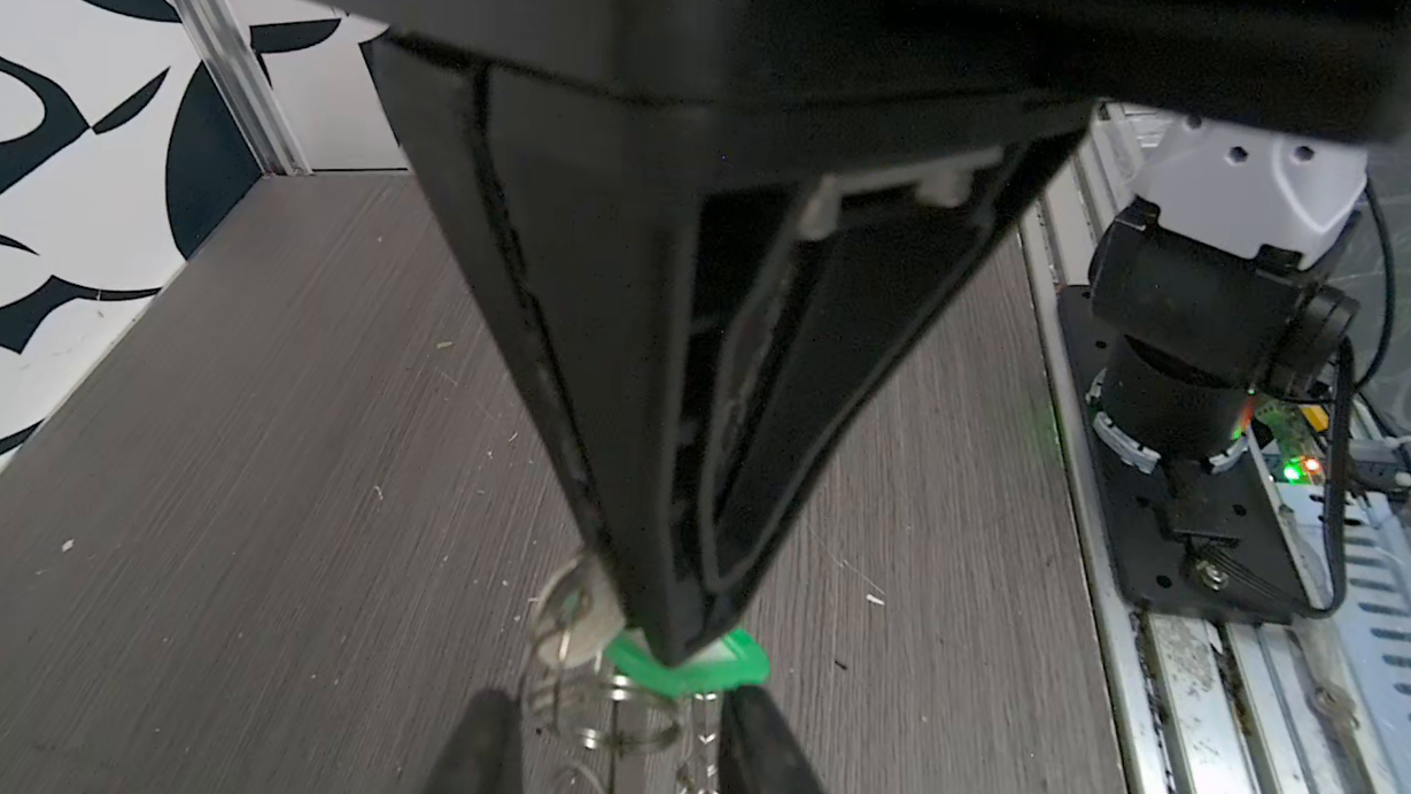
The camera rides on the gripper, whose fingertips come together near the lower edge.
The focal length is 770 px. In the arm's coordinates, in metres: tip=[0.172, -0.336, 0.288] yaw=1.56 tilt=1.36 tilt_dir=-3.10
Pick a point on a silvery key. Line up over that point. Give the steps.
Silvery key: at (576, 608)
Going straight down, the gripper lands at: (607, 738)
Offset right in the picture: about -0.003 m
Offset up in the picture: about 0.013 m
Picture right, in the arm's axes = (cos(yaw), sin(yaw)) = (cos(1.56), sin(1.56)) = (0.011, 1.000)
Picture up, in the arm's axes = (-sin(yaw), cos(yaw)) = (-1.000, 0.011)
Move = offset right * picture right + offset up * picture up = -0.003 * (0.011, 1.000) + 0.013 * (-1.000, 0.011) = (-0.013, -0.003) m
Goal = tip + move = (0.172, -0.336) + (-0.013, -0.003) = (0.159, -0.339) m
Length of the move = sqrt((-0.013)^2 + (-0.003)^2) = 0.013 m
Lined up before moving (within 0.02 m)? 0.013 < 0.02, so yes
